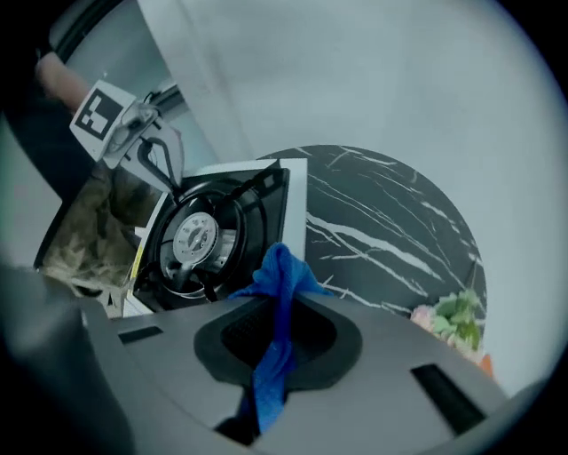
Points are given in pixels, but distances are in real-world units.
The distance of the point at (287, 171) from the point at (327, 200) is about 0.108 m.
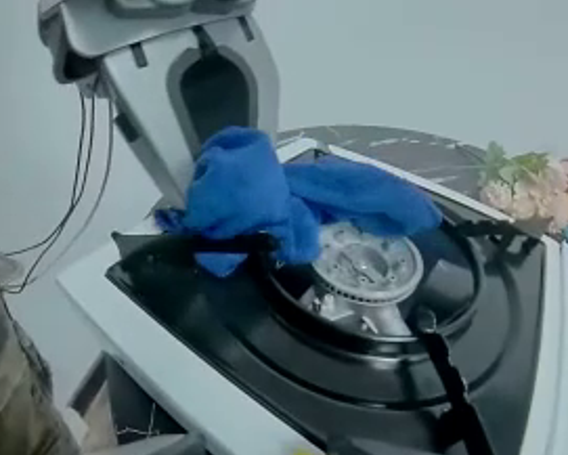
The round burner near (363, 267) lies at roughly 0.182 m from the camera.
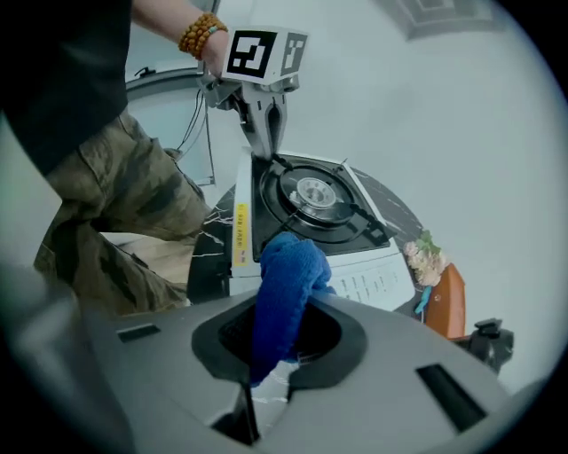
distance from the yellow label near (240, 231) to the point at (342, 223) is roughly 0.138 m
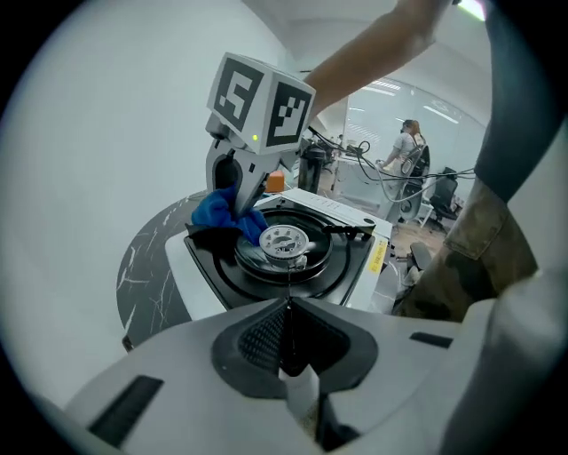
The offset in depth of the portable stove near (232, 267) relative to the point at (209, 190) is -0.047 m.
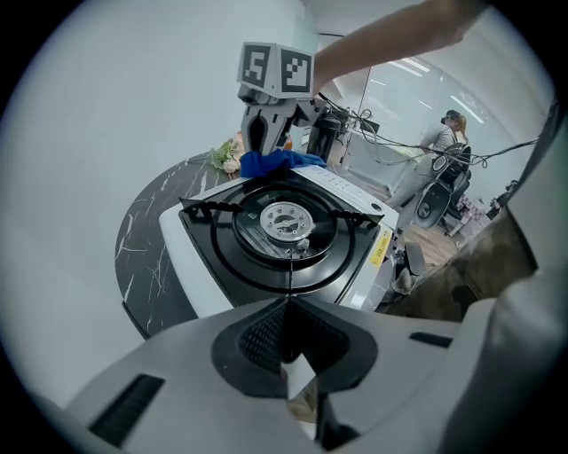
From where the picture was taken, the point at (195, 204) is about 0.147 m away.
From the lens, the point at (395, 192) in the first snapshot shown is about 0.231 m away.
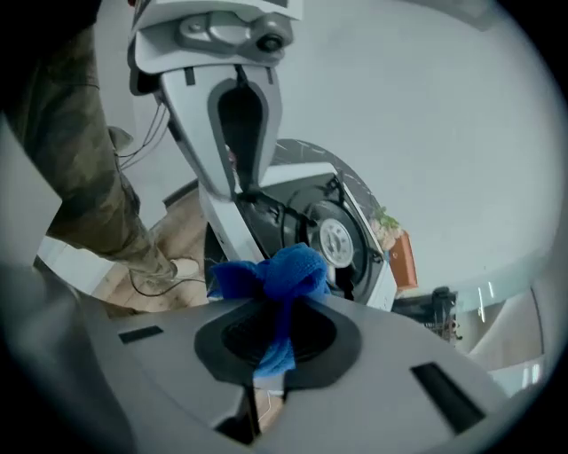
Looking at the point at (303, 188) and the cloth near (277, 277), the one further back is the point at (303, 188).
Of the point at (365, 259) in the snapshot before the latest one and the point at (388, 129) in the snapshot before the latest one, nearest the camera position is the point at (365, 259) in the snapshot before the latest one.
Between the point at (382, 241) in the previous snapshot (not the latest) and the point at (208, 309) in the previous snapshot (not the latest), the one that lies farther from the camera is the point at (382, 241) in the previous snapshot (not the latest).
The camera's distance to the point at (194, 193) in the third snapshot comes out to 0.294 m.
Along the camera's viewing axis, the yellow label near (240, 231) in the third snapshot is 0.147 m out.
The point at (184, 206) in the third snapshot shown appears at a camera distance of 0.254 m.
